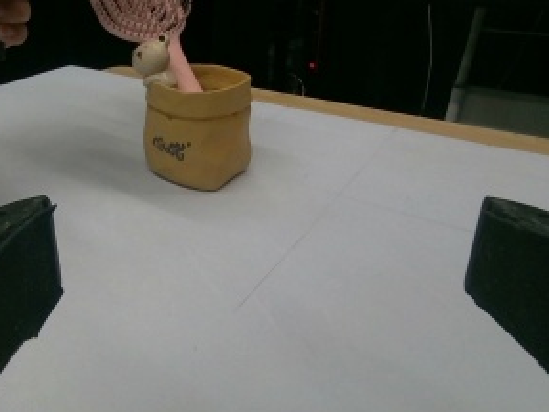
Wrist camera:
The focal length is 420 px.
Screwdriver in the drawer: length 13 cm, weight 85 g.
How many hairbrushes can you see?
One.

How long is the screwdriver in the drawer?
The screwdriver in the drawer is 13 cm long.

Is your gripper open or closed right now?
Open.

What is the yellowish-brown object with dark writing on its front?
It is a small pot shaped like a sack, being used as a holder.

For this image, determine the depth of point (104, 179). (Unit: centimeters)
around 32 cm

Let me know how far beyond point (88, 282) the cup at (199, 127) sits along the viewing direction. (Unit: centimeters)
around 6 cm

